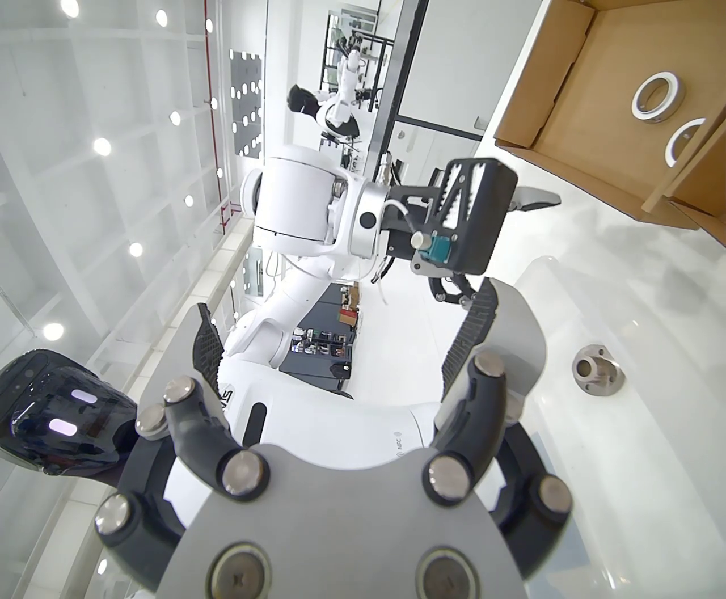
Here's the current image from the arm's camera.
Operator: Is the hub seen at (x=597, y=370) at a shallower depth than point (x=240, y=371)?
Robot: yes
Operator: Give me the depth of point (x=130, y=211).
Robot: 442.8 centimeters
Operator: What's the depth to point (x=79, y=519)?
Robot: 354.2 centimeters
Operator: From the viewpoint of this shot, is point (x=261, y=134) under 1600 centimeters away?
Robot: yes
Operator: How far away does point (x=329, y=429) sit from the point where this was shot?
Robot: 41.4 centimeters
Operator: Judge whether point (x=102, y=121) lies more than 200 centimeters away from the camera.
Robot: yes
